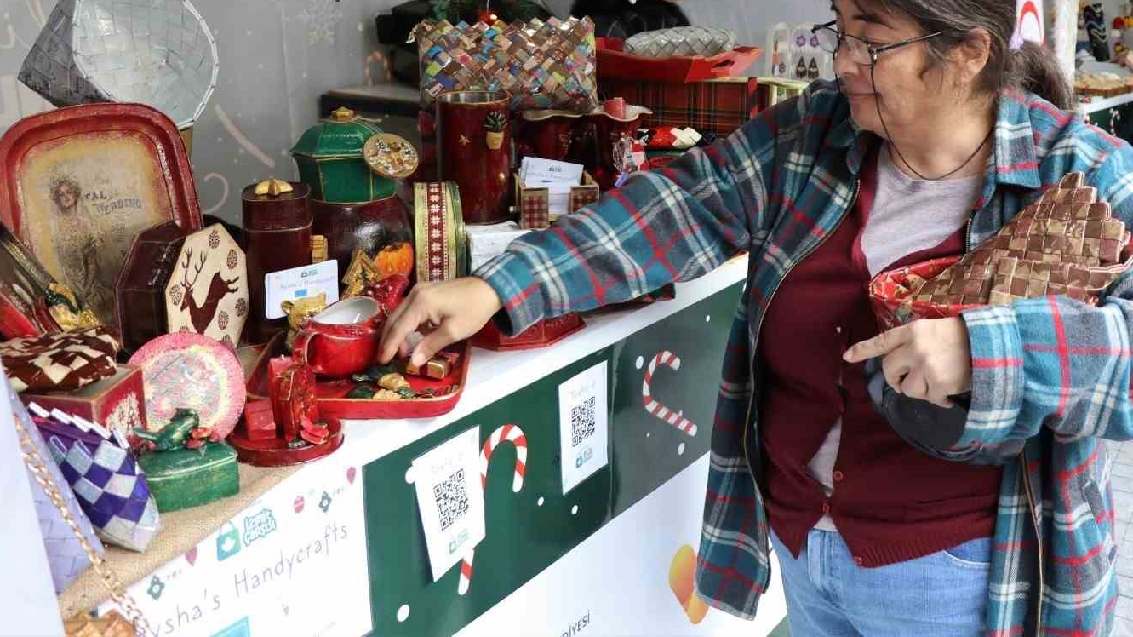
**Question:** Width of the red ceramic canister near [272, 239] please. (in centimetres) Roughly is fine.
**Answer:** 8 cm

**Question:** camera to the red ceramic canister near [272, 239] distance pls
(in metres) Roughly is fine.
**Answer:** 1.62 m

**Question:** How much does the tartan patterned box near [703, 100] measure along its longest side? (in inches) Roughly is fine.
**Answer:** 14 in

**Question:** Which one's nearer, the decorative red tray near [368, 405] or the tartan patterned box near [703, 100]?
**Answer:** The decorative red tray

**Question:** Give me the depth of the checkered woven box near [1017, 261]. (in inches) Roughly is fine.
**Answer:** 56 in

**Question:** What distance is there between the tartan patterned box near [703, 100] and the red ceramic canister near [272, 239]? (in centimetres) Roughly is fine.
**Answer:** 99 cm

